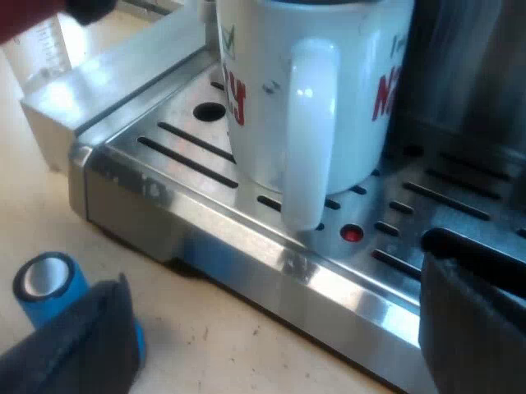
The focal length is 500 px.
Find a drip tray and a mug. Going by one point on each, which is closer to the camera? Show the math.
Drip tray: at (246, 246), depth ≈ 22.5 cm
Mug: at (312, 90), depth ≈ 16.2 cm
Depths: 16.2 < 22.5
Answer: mug
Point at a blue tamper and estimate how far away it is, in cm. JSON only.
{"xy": [49, 287], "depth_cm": 18.8}
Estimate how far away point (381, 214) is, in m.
0.233
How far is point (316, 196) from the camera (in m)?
0.178
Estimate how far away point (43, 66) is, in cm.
37.5
